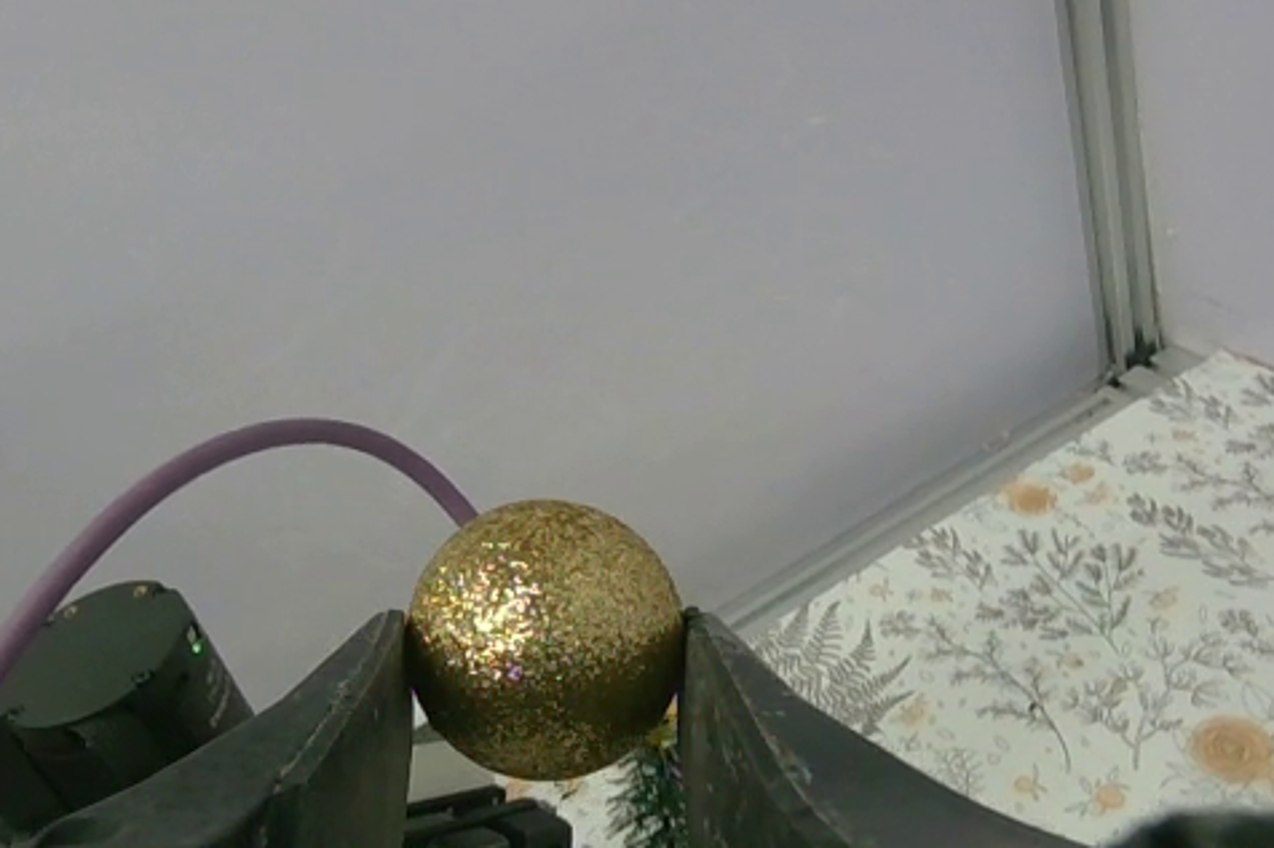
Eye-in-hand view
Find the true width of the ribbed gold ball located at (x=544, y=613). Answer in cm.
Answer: 3.6 cm
